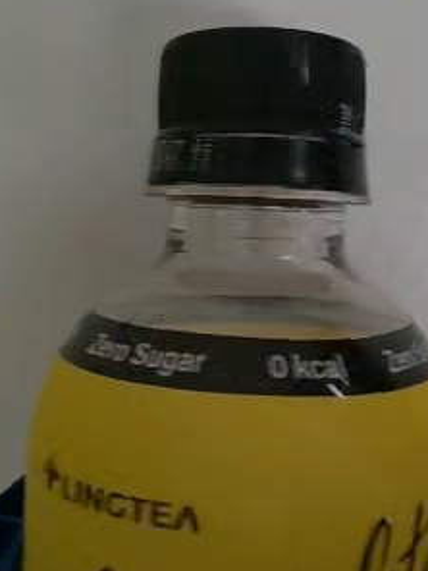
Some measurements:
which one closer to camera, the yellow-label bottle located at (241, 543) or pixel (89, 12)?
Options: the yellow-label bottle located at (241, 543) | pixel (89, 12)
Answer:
the yellow-label bottle located at (241, 543)
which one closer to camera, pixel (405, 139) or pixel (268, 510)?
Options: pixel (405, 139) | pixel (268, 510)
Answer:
pixel (268, 510)
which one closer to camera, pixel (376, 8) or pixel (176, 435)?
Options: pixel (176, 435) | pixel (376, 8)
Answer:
pixel (176, 435)
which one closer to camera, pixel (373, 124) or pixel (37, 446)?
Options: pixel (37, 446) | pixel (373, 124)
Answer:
pixel (37, 446)
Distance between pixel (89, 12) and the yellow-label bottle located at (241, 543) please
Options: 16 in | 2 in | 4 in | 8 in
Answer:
4 in
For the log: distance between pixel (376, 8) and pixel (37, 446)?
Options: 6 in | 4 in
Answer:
4 in
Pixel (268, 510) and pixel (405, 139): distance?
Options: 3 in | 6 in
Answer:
3 in
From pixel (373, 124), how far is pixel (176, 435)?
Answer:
3 in
